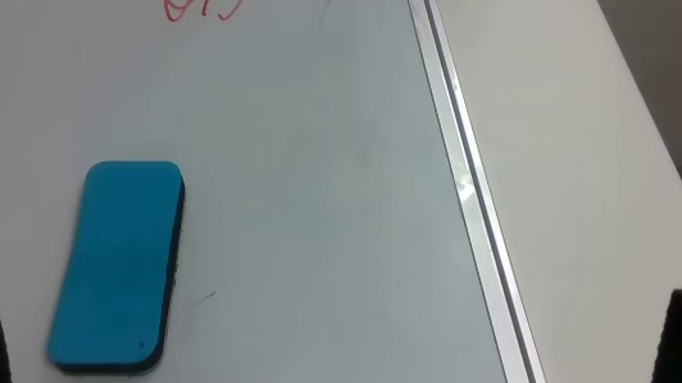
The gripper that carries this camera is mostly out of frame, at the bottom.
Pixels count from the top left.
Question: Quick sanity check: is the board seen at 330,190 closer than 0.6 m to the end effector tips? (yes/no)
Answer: Yes

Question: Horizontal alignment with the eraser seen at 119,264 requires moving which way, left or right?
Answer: Left

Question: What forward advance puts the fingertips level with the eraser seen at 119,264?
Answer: 26.1 cm

